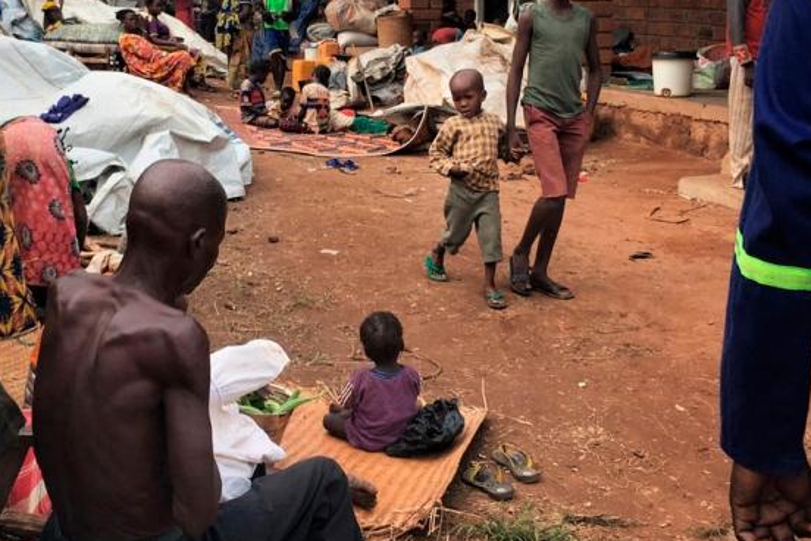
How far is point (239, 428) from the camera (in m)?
2.512
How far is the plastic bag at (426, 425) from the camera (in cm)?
359.2
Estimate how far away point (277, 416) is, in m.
3.191
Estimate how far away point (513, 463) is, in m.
3.594
